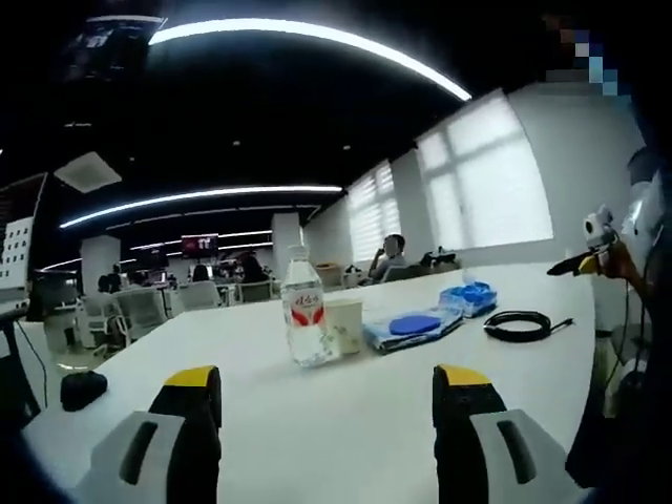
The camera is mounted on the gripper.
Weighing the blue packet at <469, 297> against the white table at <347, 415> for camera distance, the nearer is the white table.
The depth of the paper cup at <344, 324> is 0.33 m.
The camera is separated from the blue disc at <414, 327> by 0.37 m.
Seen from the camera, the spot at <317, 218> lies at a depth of 5.97 m.
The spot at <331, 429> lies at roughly 0.16 m from the camera.
